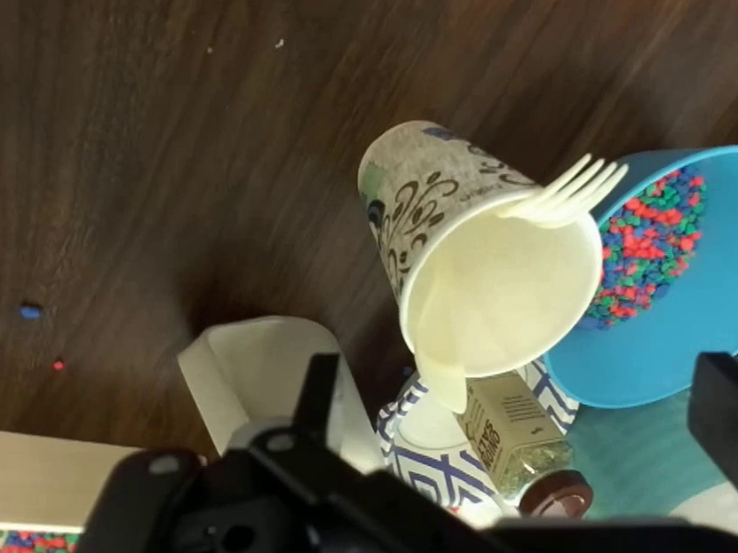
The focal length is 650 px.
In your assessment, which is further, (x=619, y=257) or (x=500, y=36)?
(x=619, y=257)

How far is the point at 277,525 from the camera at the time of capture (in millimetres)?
115

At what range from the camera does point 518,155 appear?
36.2 cm

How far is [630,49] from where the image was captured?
0.346 metres

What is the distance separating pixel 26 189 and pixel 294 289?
0.140 m

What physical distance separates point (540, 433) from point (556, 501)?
4.4cm

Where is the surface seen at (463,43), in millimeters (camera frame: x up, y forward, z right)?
(113, 318, 46)

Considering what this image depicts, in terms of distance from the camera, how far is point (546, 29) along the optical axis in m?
0.326

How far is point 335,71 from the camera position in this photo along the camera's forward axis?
12.09 inches

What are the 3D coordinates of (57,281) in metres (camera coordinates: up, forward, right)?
(-0.003, 0.330, -0.154)

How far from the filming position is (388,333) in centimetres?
40.9

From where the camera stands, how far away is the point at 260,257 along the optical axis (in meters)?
0.354

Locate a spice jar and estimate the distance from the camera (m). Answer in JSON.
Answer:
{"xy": [519, 430], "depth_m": 0.406}

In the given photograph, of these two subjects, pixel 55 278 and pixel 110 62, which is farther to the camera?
pixel 55 278

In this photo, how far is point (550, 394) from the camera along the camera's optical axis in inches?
18.50

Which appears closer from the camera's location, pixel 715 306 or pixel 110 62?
pixel 110 62

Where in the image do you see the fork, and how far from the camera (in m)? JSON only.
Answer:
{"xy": [571, 191], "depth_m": 0.222}

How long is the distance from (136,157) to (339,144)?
0.095 m

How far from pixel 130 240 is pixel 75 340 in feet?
0.225
